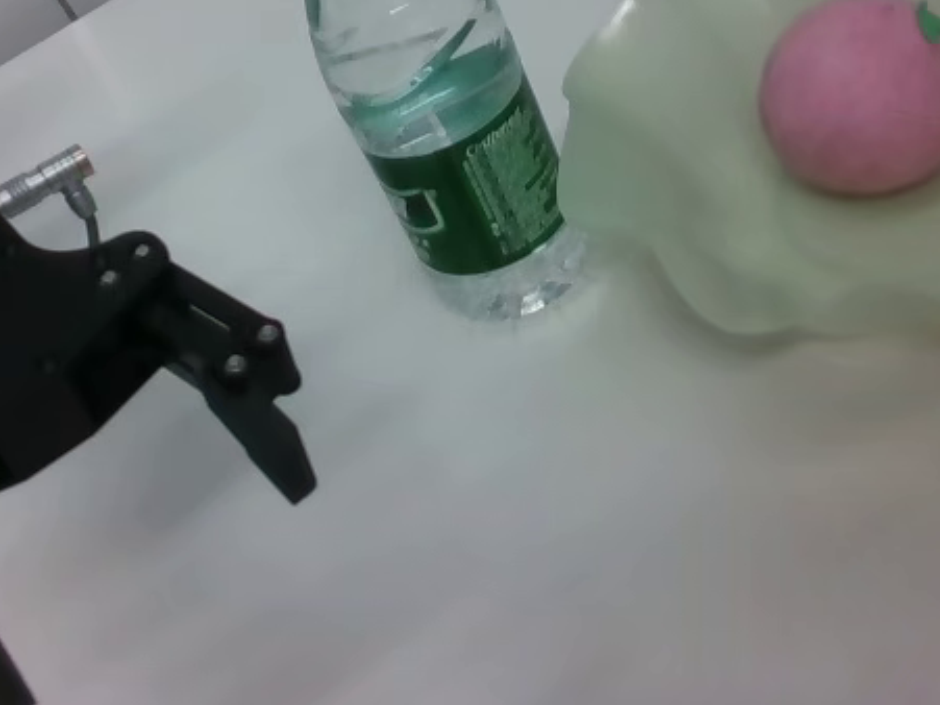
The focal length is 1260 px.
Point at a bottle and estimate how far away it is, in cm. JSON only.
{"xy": [438, 128], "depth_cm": 38.3}
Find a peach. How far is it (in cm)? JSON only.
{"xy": [868, 96], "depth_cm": 38.0}
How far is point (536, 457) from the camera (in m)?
0.391
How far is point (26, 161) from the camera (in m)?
0.669
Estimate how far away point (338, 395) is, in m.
0.446
